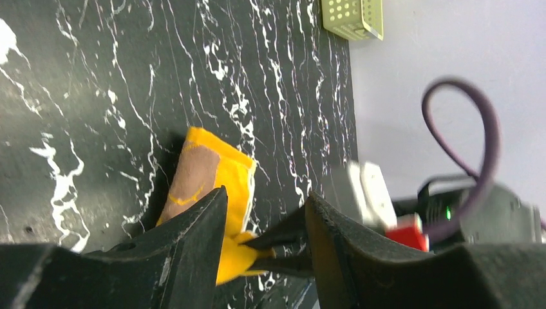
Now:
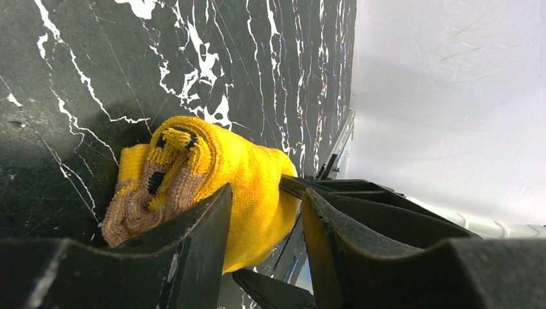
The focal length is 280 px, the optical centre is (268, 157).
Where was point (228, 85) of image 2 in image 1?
[253, 117]
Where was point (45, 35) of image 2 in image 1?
[191, 78]
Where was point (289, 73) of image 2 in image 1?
[293, 124]
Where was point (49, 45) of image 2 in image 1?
[192, 81]
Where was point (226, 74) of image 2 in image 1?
[252, 111]
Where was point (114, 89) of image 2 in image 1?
[206, 101]
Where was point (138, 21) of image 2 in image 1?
[217, 80]
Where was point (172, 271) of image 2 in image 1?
on the gripper
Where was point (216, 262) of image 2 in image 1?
on the gripper
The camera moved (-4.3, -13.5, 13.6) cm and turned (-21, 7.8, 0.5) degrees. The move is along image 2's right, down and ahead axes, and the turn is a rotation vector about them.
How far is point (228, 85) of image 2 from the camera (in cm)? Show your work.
Same point in image 1: (253, 117)
Lens distortion: small
Without the rotation = (253, 117) rotated by (21, -7.8, -0.5) degrees = (208, -1)
Shift in y = -1 - 85 = -86 px
Pixels from centre = -1 - 157 = -158 px
Depth = (focal length * move down - pixels from centre * move ahead) / shift = (280 * (-13.5) - (-158) * 13.6) / (-86) = (-3780 - (-2148.8)) / (-86) = -1631.2 / (-86) = 19.0 cm
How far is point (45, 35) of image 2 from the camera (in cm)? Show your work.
Same point in image 1: (191, 78)
Lens distortion: small
Without the rotation = (191, 78) rotated by (21, -7.8, -0.5) degrees = (125, -60)
Shift in y = -60 - 35 = -95 px
Pixels from centre = -60 - 157 = -217 px
Depth = (focal length * move down - pixels from centre * move ahead) / shift = (280 * (-13.5) - (-217) * 13.6) / (-95) = (-3780 - (-2951.2)) / (-95) = -828.8 / (-95) = 8.7 cm
